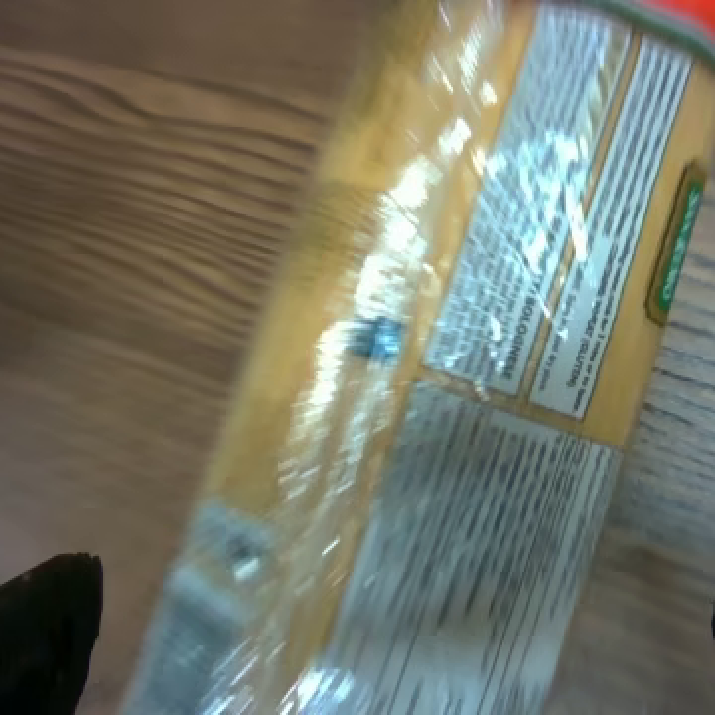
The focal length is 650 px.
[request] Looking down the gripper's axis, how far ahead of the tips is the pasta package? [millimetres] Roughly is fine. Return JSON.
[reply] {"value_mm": 19}
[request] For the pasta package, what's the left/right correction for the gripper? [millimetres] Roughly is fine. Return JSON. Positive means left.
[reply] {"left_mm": 7}
